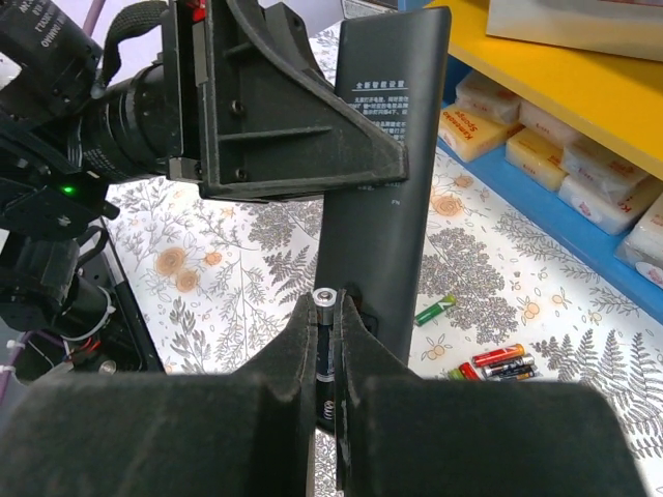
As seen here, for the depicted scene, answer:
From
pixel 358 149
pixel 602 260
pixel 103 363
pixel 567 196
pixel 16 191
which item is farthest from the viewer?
pixel 103 363

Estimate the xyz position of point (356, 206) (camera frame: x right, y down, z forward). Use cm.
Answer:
(1.0, -1.9, 16.9)

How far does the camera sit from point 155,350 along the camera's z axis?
435 millimetres

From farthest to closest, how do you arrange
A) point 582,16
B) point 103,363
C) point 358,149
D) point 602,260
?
point 103,363
point 602,260
point 582,16
point 358,149

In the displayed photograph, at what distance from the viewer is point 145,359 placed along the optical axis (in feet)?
1.41

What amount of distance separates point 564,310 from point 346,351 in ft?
1.13

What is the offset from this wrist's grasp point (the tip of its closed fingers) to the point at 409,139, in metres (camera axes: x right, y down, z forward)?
(0.032, -0.063, 0.008)

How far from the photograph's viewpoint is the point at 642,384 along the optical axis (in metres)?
0.32

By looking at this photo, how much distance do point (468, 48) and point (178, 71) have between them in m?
0.29

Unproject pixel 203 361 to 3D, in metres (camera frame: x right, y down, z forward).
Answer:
(-0.130, 0.111, 0.412)

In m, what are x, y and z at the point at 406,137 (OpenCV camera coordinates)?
(0.029, -0.045, 0.158)

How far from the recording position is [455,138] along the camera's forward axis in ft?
1.49

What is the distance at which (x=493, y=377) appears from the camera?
0.34 meters

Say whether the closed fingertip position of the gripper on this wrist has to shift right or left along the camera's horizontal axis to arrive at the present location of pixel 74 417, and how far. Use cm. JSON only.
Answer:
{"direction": "left", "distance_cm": 1.9}

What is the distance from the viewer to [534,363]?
0.34 meters

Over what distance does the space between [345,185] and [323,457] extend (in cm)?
26.9

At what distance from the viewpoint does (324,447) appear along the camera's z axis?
0.35 meters

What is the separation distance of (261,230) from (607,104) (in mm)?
354

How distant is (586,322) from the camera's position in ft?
1.17

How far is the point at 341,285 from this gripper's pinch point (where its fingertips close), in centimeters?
2.5

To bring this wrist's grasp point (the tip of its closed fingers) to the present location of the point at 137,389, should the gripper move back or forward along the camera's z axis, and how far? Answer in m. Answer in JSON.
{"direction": "back", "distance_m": 0.115}

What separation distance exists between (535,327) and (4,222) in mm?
415

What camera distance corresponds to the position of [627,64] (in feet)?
1.03

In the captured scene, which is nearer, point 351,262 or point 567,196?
point 351,262

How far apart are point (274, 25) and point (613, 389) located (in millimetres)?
365
